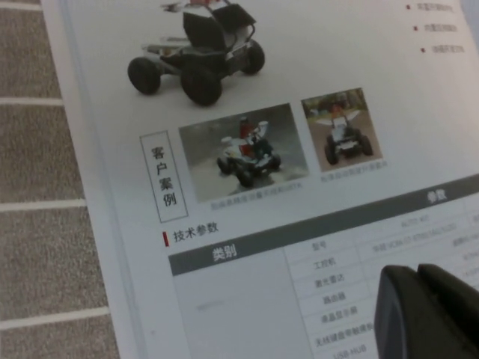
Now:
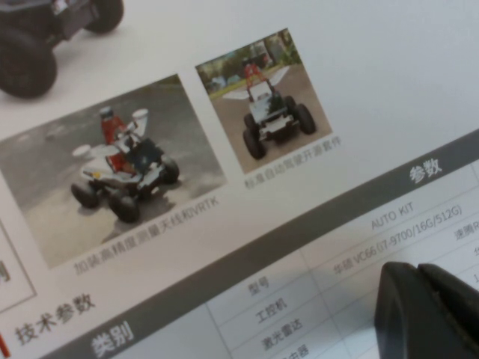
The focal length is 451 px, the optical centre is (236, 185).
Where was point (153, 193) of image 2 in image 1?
[262, 172]
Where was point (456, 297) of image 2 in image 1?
on the gripper
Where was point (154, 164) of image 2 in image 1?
[266, 155]
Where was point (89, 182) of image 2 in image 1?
[227, 158]
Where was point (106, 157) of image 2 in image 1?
[239, 145]
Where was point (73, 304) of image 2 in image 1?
[206, 226]
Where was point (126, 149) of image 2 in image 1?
[251, 143]
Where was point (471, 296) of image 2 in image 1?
on the gripper
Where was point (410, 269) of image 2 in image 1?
on the gripper
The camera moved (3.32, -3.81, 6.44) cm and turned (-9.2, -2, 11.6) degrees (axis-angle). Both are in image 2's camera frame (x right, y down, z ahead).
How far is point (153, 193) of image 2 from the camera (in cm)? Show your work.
Match in image 1: (262, 172)
Lens distortion: small
With the camera's turn undone = (262, 172) rotated by (9.2, 2, -11.6) degrees = (268, 92)
Parallax in x = 268 − 153 = 115 px
Pixels from centre = 268 − 236 = 32 px
Depth = (focal length × move right − pixels from centre × move ahead) / parallax = (451 × 3.32 − 32 × 6.44) / 115 = (1497.32 − 206.08) / 115 = 1291.24 / 115 = 11.2 cm
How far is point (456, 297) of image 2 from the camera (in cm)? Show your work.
Match in image 1: it moves with the camera, so can't triangulate
Estimated depth ≈ 9.2 cm
